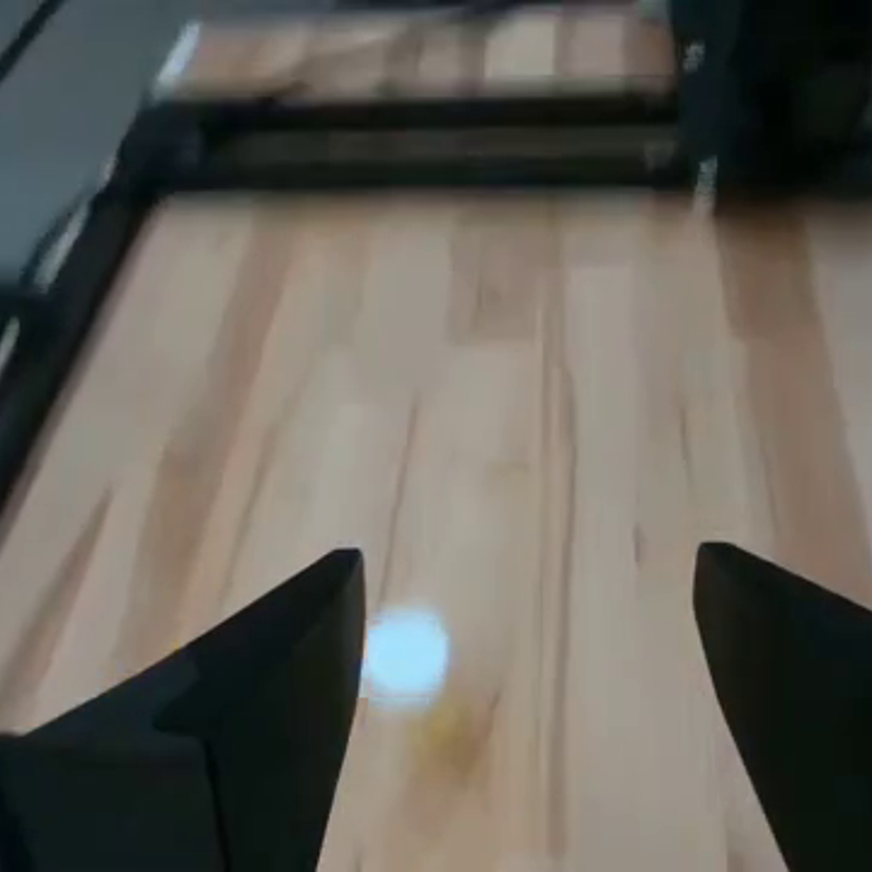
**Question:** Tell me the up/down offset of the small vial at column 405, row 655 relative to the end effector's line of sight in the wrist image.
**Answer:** Down 114 mm.

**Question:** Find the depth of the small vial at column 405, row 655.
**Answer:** About 285 mm.

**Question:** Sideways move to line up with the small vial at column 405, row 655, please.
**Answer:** Left 28 mm.

